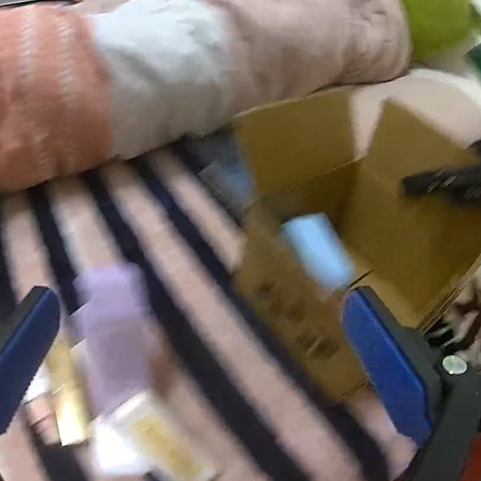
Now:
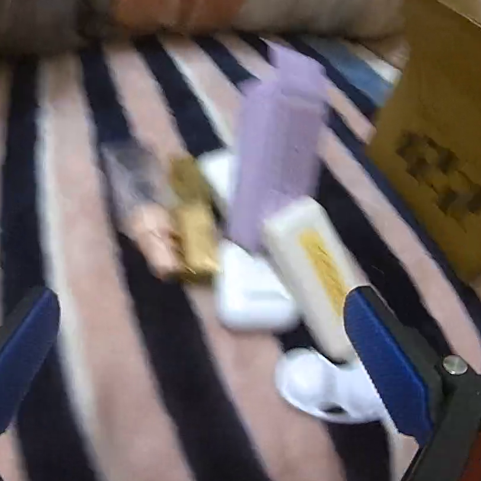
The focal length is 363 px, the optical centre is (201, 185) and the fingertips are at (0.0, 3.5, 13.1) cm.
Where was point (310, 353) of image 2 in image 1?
out of view
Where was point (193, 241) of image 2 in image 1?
[71, 421]
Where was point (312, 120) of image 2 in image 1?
[135, 333]
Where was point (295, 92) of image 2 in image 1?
[109, 321]
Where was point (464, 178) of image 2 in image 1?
[315, 324]
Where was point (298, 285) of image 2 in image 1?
[145, 452]
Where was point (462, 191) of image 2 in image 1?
[315, 334]
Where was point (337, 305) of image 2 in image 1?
[180, 459]
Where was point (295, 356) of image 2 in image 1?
out of view
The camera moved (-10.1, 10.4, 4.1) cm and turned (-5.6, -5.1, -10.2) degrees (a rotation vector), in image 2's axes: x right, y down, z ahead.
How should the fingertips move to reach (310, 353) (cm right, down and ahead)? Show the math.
Match in image 1: out of view, so can't triangulate
Estimated depth ≈ 16.5 cm
Right of the camera ≈ 5.6 cm
Down from the camera ≈ 8.6 cm
Offset = (right, down, depth) - fingertips = (5.6, 8.6, 16.5) - (0.0, 3.5, 13.1) = (5.6, 5.1, 3.4) cm
Between the fingers? no
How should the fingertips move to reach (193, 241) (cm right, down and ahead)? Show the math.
Match in image 1: (71, 421)
Lens distortion: too large to triangulate
Estimated depth ≈ 20.0 cm
Right of the camera = (x - centre x) × depth / focal length = (193 - 201) × 20.0 / 363 = -0.4 cm
Down from the camera = (y - centre y) × depth / focal length = (241 - 185) × 20.0 / 363 = 3.1 cm
Offset = (right, down, depth) - fingertips = (-0.4, 3.1, 20.0) - (0.0, 3.5, 13.1) = (-0.4, -0.4, 6.9) cm
Between the fingers? no
